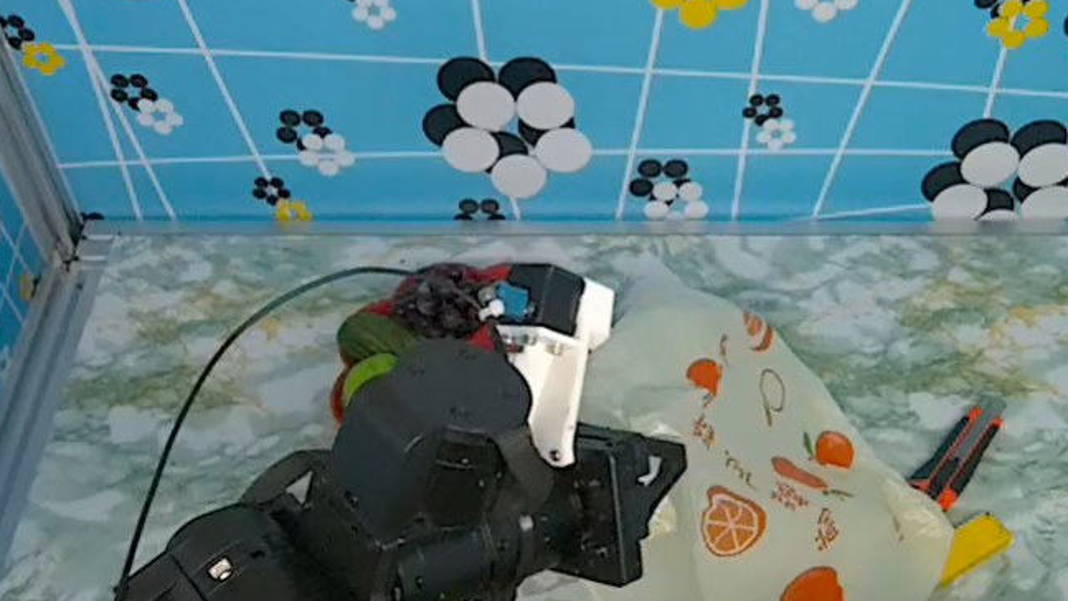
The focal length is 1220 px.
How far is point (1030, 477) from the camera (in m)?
1.040
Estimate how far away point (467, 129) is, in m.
1.188
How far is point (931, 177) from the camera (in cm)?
123.2
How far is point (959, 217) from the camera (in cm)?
126.1
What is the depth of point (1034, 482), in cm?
103.9
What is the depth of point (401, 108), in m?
1.177
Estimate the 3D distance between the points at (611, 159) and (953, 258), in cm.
35.5
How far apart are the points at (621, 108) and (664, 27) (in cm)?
10.1
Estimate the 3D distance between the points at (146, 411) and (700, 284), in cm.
53.4
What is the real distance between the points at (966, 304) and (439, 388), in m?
0.828
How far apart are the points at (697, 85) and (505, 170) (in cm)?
21.2
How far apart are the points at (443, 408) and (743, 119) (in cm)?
78.6
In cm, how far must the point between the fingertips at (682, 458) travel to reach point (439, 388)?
21.4
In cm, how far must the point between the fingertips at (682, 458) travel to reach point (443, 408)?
21.8
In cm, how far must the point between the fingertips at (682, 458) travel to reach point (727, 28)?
56.7
